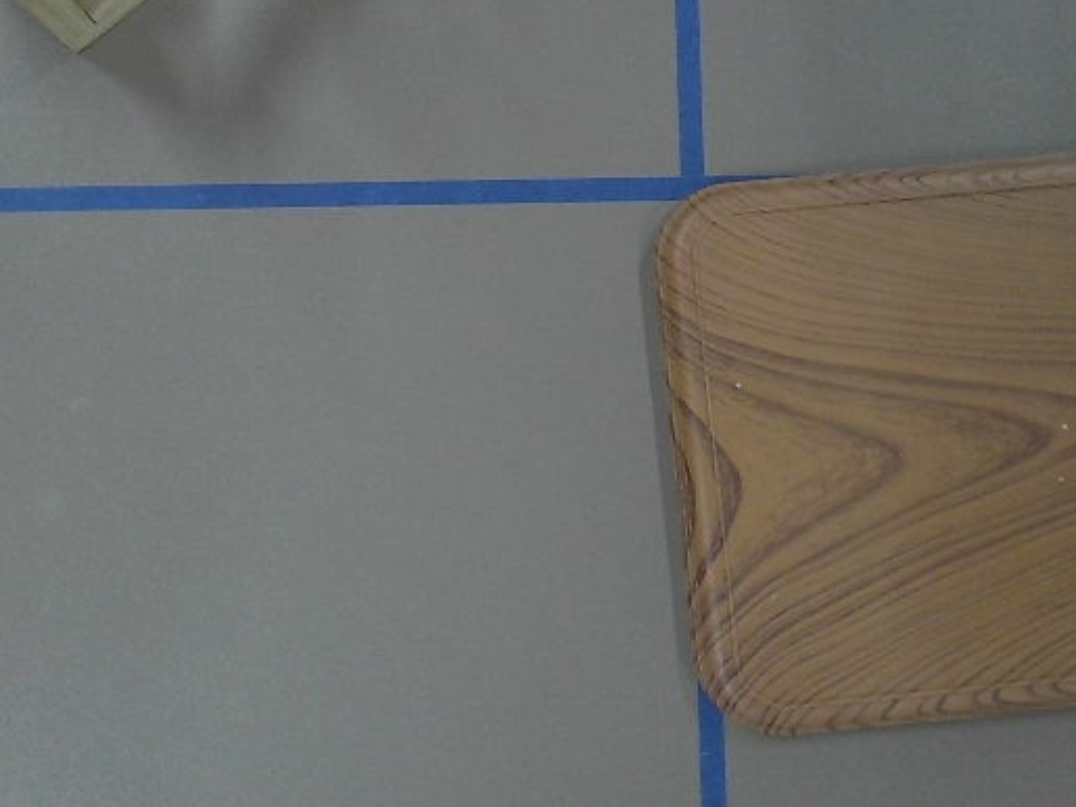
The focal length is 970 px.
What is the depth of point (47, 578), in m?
0.390
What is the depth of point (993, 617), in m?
0.377
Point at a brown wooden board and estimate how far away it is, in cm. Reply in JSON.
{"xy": [920, 454], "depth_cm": 38.3}
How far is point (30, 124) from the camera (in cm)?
40.6
